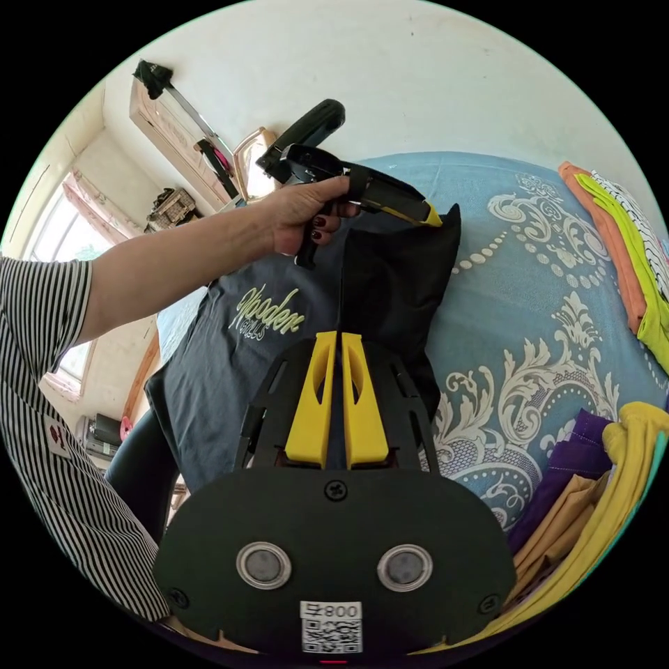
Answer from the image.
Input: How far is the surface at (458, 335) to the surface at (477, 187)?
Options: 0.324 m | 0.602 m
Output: 0.324 m
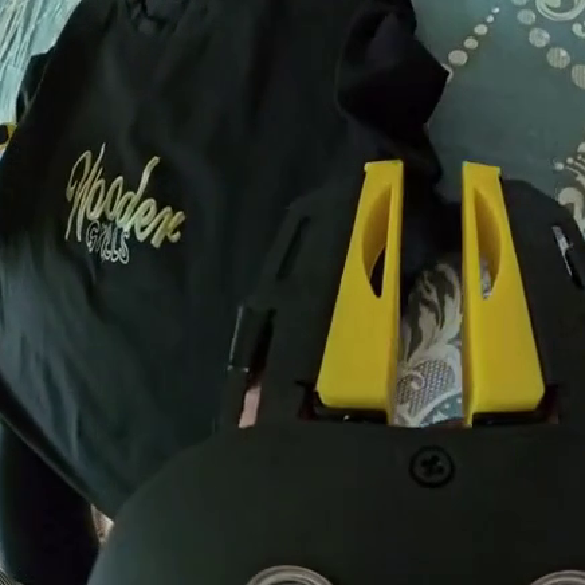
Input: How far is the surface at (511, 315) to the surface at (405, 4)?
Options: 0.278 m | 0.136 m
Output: 0.278 m
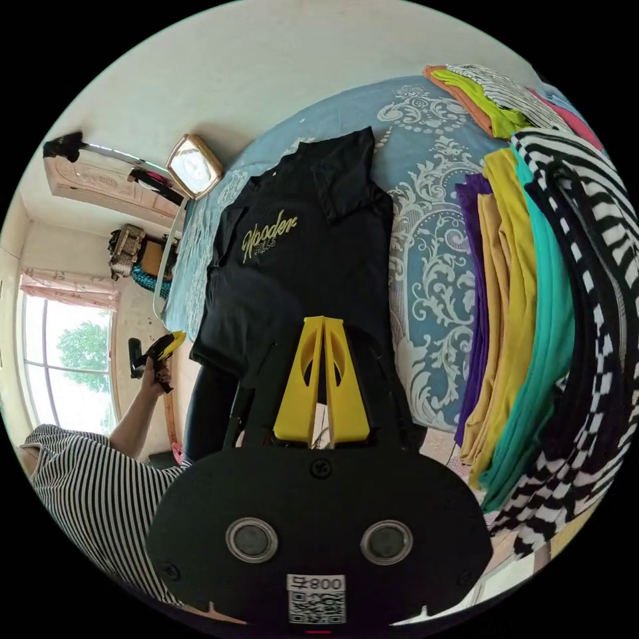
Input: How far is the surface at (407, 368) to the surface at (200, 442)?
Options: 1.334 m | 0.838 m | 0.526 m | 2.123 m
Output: 0.526 m
